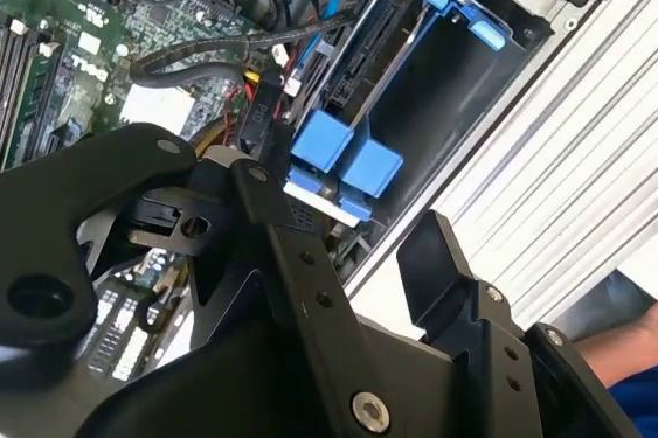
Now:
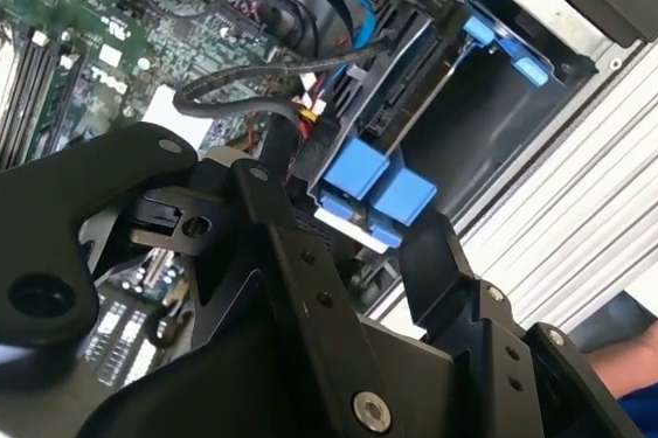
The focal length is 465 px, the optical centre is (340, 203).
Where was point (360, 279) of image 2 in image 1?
[336, 256]
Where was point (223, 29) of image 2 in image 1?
[199, 13]
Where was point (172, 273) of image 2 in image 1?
[162, 261]
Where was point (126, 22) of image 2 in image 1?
[103, 9]
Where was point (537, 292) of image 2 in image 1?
[527, 274]
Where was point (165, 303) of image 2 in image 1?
[155, 289]
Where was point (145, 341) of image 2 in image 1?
[137, 328]
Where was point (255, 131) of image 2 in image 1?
[231, 113]
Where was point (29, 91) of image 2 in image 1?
[12, 81]
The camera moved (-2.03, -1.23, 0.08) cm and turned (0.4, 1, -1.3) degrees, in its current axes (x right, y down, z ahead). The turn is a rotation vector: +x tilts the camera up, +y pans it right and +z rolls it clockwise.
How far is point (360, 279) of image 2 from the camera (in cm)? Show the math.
Match in image 1: (336, 256)
Lens distortion: small
With the camera's turn undone = (336, 256) rotated by (-0.4, -1, 1.3) degrees = (327, 259)
Disparity in x = 327 - 360 = -33 px
Pixels from centre = 327 - 340 = -13 px
Depth = (focal length · move right - pixels from centre · move ahead) / disparity = (465 · (-2.03) - (-13) · 0.08) / (-33) = (-943.95 - (-1.04)) / (-33) = -942.91 / (-33) = 28.6 cm
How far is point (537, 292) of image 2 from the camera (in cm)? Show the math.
Match in image 1: (527, 274)
Lens distortion: small
With the camera's turn undone = (527, 274) rotated by (-0.4, -1, 1.3) degrees = (516, 281)
Disparity in x = 516 - 537 = -21 px
Pixels from centre = 516 - 340 = 176 px
Depth = (focal length · move right - pixels from centre · move ahead) / disparity = (465 · (-2.03) - 176 · 0.08) / (-21) = (-943.95 - 14.08) / (-21) = -958.03 / (-21) = 45.6 cm
